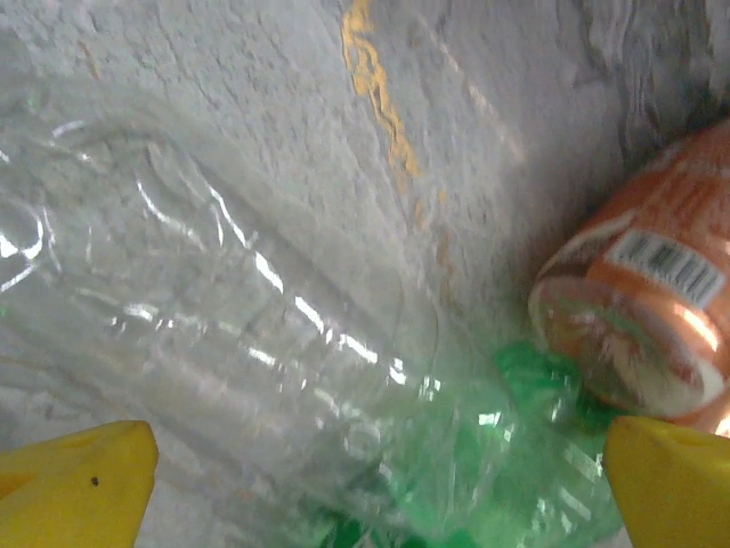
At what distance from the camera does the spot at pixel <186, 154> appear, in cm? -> 11.3
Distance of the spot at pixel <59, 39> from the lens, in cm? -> 9.7
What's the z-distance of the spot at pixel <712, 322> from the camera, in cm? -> 11.3
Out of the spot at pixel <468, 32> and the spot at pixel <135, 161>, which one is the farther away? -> spot at pixel <468, 32>
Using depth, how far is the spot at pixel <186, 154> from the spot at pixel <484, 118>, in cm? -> 9.1
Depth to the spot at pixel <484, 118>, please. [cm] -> 14.3
